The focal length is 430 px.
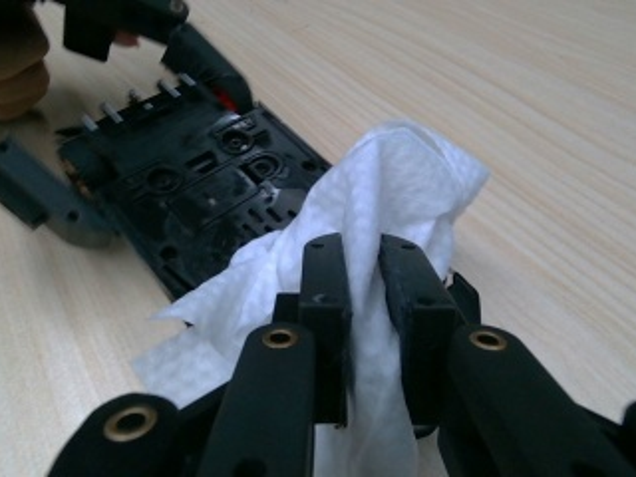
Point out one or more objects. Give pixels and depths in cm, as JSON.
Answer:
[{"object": "white wipe", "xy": [382, 199], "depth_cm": 10.4}]

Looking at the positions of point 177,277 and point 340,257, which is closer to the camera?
point 340,257

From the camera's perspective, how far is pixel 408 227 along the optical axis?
4.35 inches

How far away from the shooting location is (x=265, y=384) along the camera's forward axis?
5.8 centimetres

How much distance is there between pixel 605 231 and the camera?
0.161 meters

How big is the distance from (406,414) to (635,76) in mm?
237

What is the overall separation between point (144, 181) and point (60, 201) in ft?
0.083

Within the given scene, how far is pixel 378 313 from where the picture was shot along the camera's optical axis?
87 mm

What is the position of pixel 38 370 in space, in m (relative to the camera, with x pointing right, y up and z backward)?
(-0.088, -0.042, -0.135)

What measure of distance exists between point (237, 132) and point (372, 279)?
0.092 m

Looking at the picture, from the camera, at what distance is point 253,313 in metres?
0.093

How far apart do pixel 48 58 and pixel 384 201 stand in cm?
25.1

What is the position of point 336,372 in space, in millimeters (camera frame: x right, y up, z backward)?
(3, -23, -74)

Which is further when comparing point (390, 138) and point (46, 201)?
point (46, 201)

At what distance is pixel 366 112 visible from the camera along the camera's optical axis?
0.211 meters

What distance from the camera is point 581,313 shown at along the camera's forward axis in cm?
14.1

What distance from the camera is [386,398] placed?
7.7 centimetres

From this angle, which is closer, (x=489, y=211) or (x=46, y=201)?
(x=46, y=201)
